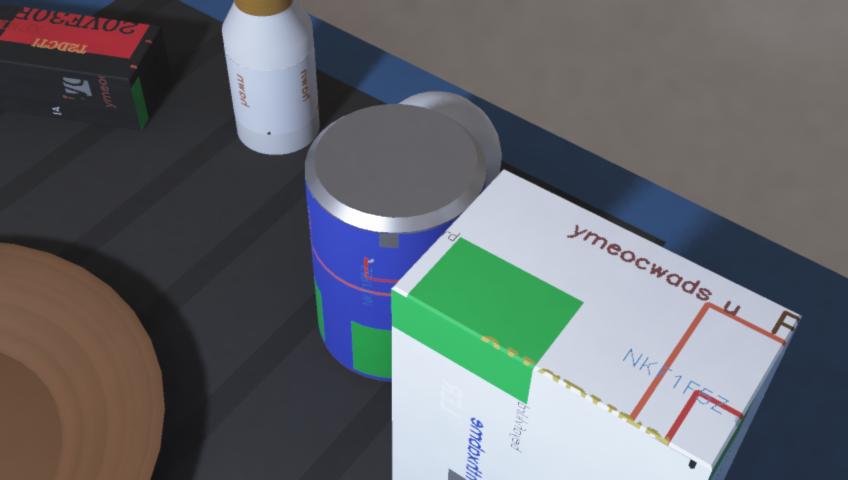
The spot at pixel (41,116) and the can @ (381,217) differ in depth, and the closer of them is the can @ (381,217).
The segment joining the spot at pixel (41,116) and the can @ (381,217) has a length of 28.9 cm.
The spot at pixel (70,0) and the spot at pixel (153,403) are 33.8 cm apart.
